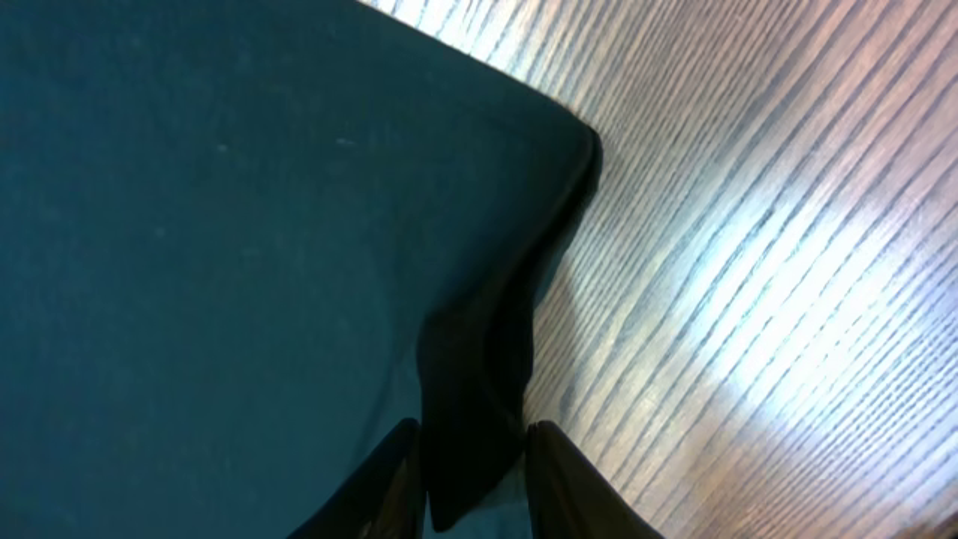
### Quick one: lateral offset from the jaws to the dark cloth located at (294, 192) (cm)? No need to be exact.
9 cm to the left.

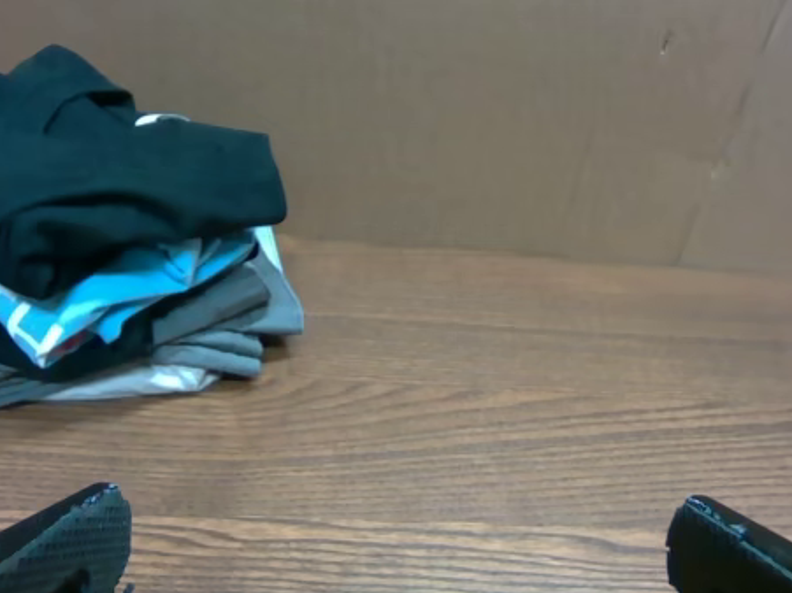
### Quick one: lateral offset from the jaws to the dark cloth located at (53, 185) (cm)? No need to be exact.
17 cm to the left.

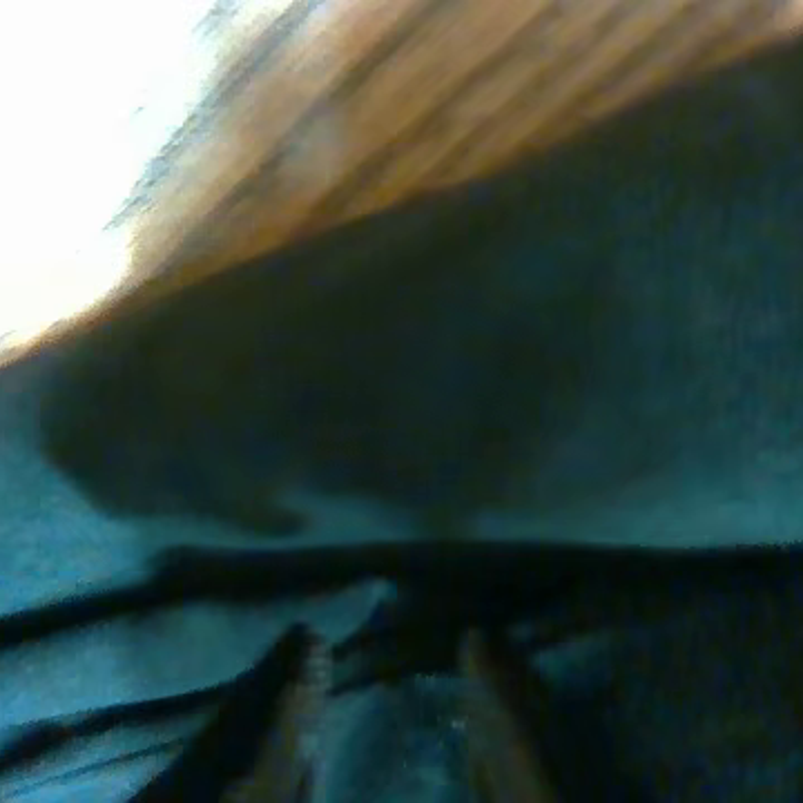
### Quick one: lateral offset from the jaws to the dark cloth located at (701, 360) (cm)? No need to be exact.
4 cm to the right.

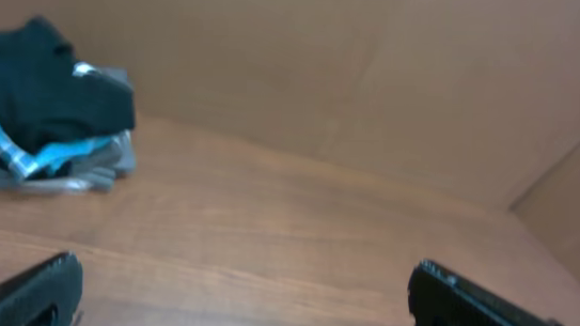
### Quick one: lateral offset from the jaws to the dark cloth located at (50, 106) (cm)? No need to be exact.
26 cm to the left.

